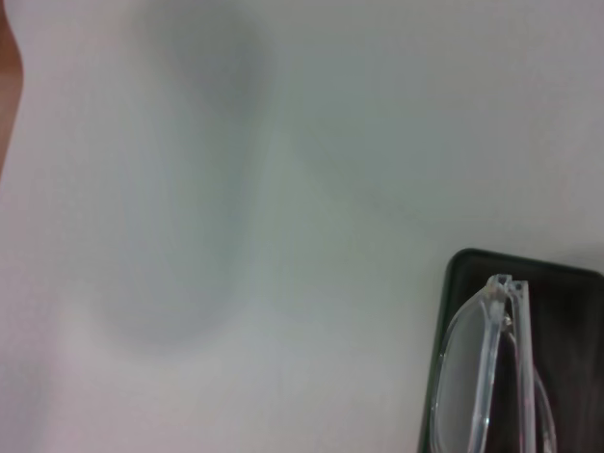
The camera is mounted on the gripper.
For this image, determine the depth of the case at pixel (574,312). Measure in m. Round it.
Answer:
0.26 m
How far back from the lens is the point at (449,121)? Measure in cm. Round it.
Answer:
29 cm
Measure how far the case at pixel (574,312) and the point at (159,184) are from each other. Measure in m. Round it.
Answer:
0.20 m
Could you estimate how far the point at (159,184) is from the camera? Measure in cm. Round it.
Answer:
29 cm
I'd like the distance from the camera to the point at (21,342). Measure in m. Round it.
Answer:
0.27 m
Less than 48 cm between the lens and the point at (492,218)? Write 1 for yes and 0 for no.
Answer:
1
